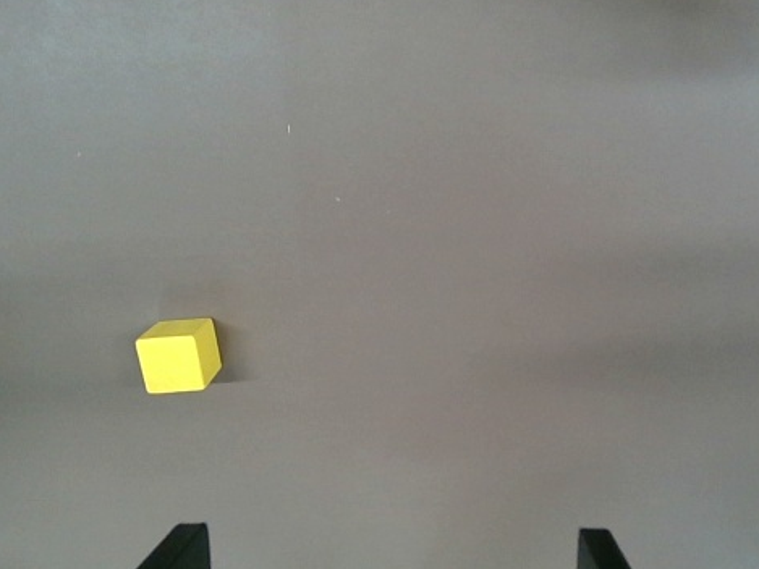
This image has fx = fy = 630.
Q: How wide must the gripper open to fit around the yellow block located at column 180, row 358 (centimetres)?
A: 6.3 centimetres
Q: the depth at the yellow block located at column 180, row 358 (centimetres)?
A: 50.3 centimetres
